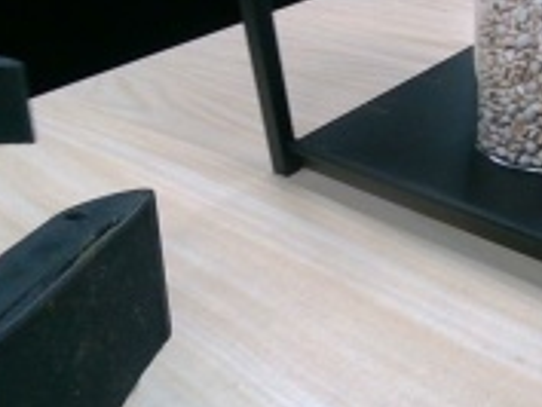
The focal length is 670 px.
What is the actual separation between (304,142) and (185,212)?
0.220ft

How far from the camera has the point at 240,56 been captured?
49.9 cm

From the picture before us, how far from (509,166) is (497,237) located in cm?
5.0

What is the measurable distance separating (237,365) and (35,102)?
0.289m

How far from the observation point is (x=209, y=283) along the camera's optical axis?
27.9 centimetres

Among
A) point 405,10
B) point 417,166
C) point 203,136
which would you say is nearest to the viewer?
point 417,166

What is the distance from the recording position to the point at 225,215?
320 millimetres

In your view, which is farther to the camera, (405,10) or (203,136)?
(405,10)

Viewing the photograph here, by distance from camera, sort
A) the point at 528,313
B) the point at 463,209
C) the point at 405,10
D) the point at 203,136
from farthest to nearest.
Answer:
the point at 405,10
the point at 203,136
the point at 463,209
the point at 528,313

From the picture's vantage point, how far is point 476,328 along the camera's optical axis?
0.231m

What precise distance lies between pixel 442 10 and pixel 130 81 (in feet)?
0.846

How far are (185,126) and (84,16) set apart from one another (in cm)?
47.8

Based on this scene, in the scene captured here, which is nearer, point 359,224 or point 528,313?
point 528,313

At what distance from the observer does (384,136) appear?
0.347 meters

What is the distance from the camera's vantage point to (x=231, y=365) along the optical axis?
23.7 centimetres

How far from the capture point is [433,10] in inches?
21.41

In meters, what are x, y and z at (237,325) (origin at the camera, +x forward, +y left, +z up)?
(0.255, 0.011, -0.045)

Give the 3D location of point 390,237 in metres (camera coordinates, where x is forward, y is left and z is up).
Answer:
(0.286, -0.052, -0.015)

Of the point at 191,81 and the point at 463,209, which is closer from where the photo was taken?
the point at 463,209

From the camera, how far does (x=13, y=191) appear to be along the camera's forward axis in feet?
1.195

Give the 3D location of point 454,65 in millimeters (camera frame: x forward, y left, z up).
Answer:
(416, -119, 90)

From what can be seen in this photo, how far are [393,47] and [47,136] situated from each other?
239 mm

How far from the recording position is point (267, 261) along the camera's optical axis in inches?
11.20
